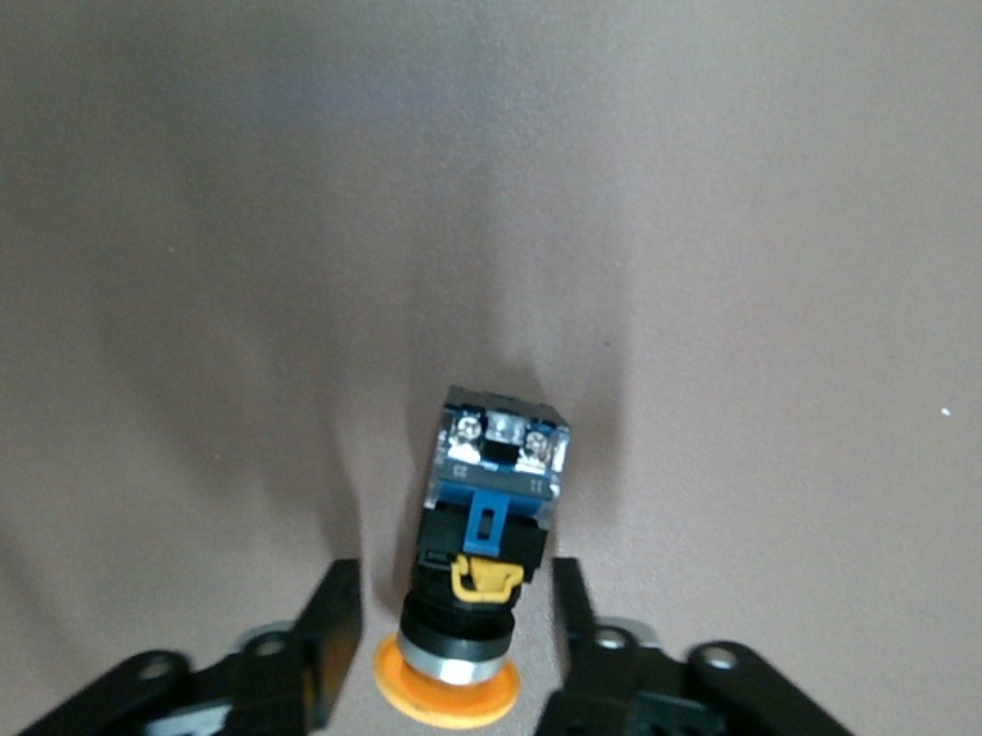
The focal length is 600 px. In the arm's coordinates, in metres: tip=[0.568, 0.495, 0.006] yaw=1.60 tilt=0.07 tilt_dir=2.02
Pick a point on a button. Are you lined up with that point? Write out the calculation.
Button: pixel (488, 522)
Where the gripper would land: (455, 586)
Gap right in the picture: about 0.008 m
Gap up in the picture: about 0.028 m
Picture right, in the arm's axes = (cos(yaw), sin(yaw)) = (cos(1.60), sin(1.60)) = (-0.029, 1.000)
Picture up, in the arm's axes = (-sin(yaw), cos(yaw)) = (-1.000, -0.029)
Move = gap right * picture right + gap up * picture up = 0.008 * (-0.029, 1.000) + 0.028 * (-1.000, -0.029) = (-0.028, 0.007) m
New position = tip + move = (0.568, 0.495) + (-0.028, 0.007) = (0.540, 0.502) m
Distance to move = sqrt((-0.028)^2 + 0.007^2) = 0.029 m
Lined up (within 0.02 m)? 0.029 >= 0.02, so no
